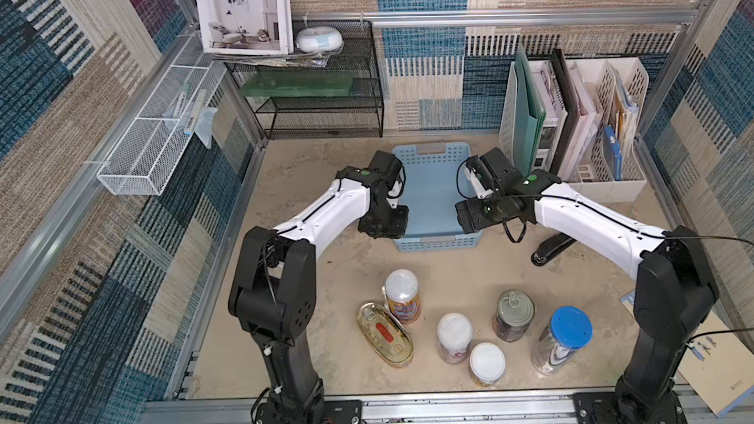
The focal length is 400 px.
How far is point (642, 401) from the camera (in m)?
0.639
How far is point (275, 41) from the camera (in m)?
0.822
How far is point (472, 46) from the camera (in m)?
1.050
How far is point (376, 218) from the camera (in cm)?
78.3
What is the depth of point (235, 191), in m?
1.140
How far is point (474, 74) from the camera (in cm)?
111.8
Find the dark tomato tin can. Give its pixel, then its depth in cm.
(515, 310), 78.4 cm
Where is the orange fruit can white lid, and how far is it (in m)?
(488, 360), 0.759 m
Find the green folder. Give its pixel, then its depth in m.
(529, 116), 0.831 m
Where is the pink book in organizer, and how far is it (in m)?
(580, 151), 0.993 m
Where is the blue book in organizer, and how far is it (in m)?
(609, 132), 0.976 m
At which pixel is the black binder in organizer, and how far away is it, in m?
(560, 63), 0.939 m
